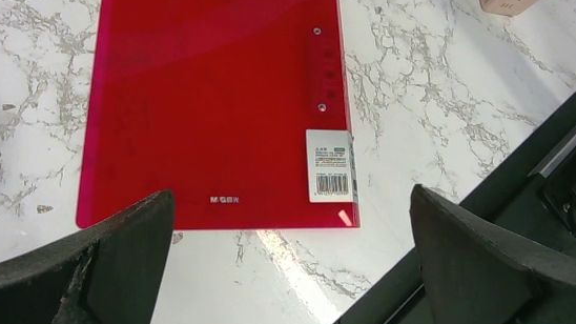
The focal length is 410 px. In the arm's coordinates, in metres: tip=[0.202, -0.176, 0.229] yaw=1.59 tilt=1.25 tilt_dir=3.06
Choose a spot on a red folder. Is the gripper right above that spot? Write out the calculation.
Red folder: at (218, 69)
Going straight down, the gripper lands at: (218, 258)
Error right in the image ≈ -0.013 m
Error up in the image ≈ 0.174 m
Image right, in the arm's axes = (cos(yaw), sin(yaw)) = (cos(1.59), sin(1.59)) = (-0.019, 1.000)
Image up, in the arm's axes = (-sin(yaw), cos(yaw)) = (-1.000, -0.019)
Move = error right · image right + error up · image up = -0.013 · (-0.019, 1.000) + 0.174 · (-1.000, -0.019) = (-0.174, -0.016) m
Target = tip + move = (0.202, -0.176) + (-0.174, -0.016) = (0.028, -0.192) m
Distance to move = √((-0.174)² + (-0.016)²) = 0.175 m
Lined up (within 0.02 m)? 0.175 ≥ 0.02, so no
